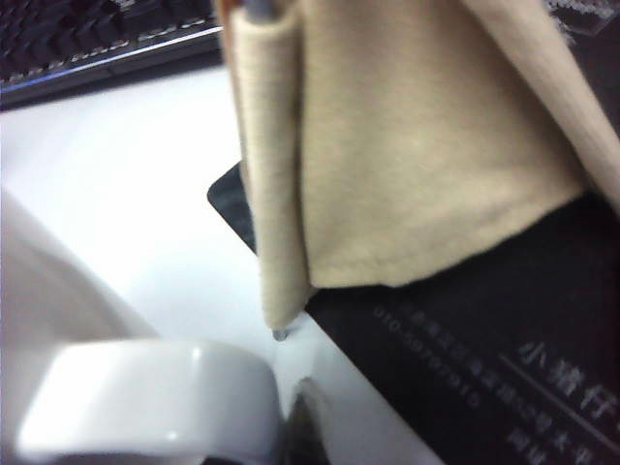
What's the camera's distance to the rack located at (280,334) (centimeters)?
16.4 cm.
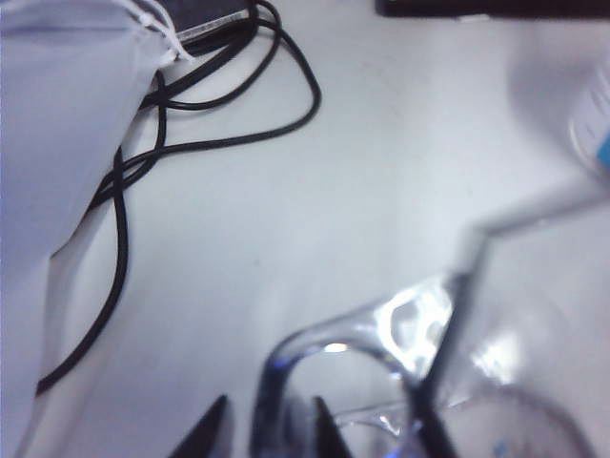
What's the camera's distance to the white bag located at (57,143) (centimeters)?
20.0 cm.
